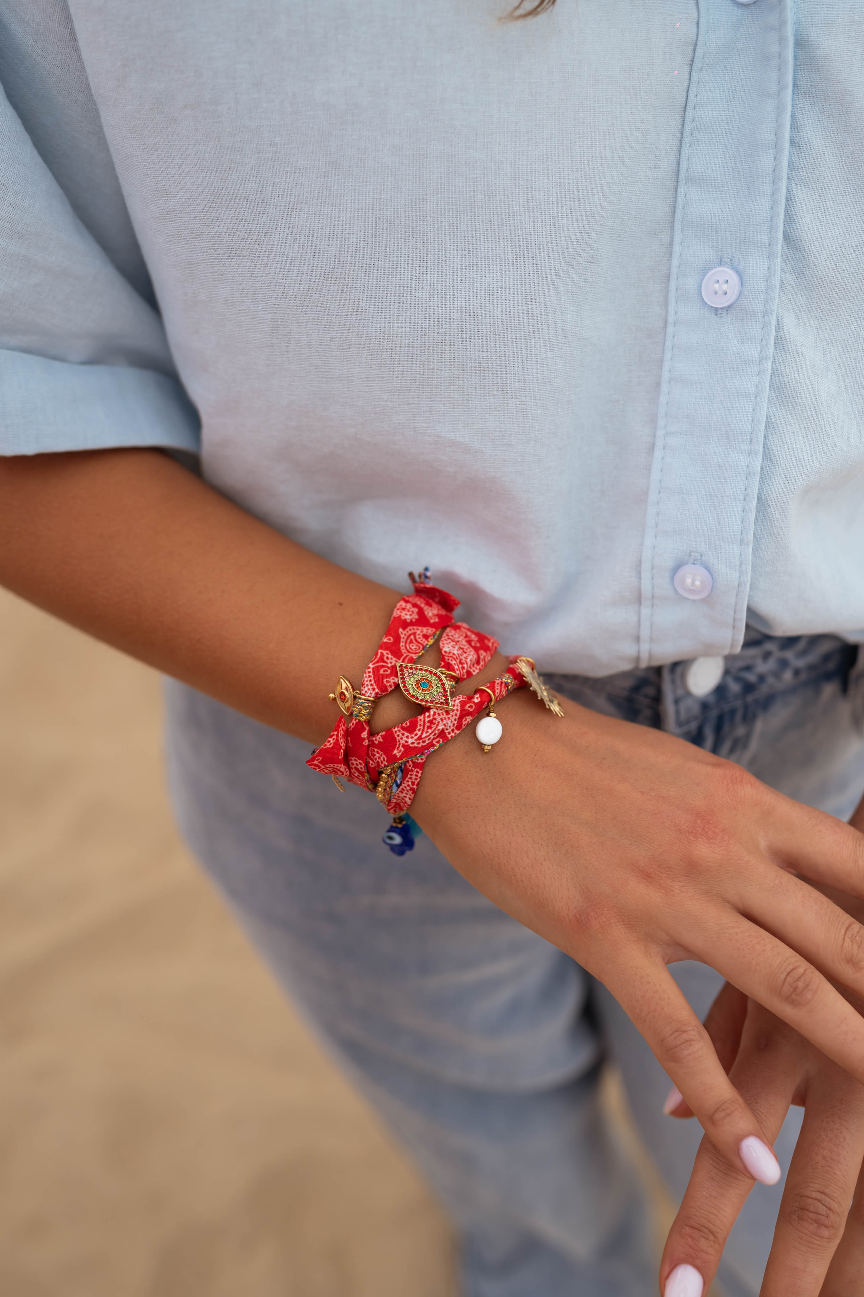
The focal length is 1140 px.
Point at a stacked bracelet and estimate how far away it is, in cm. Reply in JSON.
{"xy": [423, 688], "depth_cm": 31.6}
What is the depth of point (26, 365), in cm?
33.3
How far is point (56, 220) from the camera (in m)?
0.322
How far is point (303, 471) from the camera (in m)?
0.355
